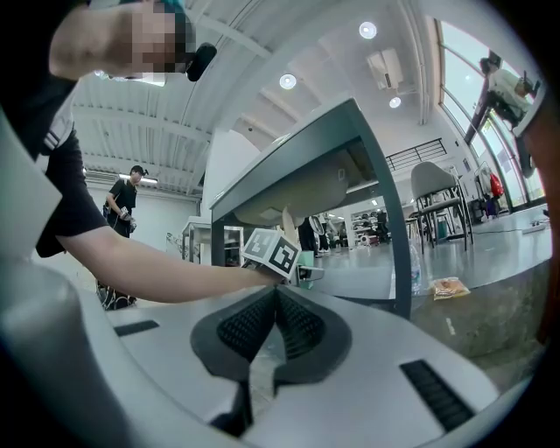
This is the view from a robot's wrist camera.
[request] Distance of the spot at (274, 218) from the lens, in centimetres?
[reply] Somewhere near 50.0 cm.
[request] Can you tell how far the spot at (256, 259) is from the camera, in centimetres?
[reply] The camera is 21.5 cm from the spot at (256, 259).
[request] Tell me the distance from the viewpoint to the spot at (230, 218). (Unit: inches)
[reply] The depth is 25.1 in.
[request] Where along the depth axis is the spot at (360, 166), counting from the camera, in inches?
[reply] I'd say 13.5 in.
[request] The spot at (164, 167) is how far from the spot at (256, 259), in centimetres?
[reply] Roughly 438.3 cm in a straight line.
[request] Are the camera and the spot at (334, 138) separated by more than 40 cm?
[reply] No.
